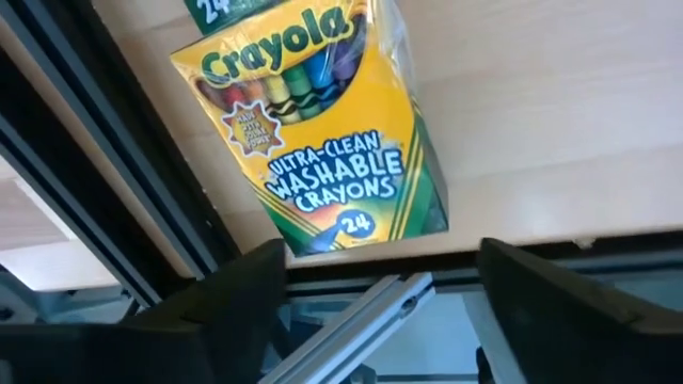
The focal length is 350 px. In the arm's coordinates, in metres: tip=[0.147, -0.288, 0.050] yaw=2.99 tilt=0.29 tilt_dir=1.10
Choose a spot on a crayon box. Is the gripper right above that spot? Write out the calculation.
Crayon box: at (321, 127)
Spot straight below the gripper: (378, 196)
Offset right in the image ≈ -0.021 m
Offset up in the image ≈ 0.028 m
Image right, in the arm's axes = (cos(yaw), sin(yaw)) = (cos(2.99), sin(2.99)) = (-0.989, 0.151)
Image up, in the arm's axes = (-sin(yaw), cos(yaw)) = (-0.151, -0.989)
Move = offset right × image right + offset up × image up = -0.021 × (-0.989, 0.151) + 0.028 × (-0.151, -0.989) = (0.017, -0.031) m
Goal = tip + move = (0.147, -0.288) + (0.017, -0.031) = (0.164, -0.319) m
Distance to move = √(0.017² + (-0.031)²) = 0.035 m
Lined up (within 0.02 m)? 0.035 ≥ 0.02, so no
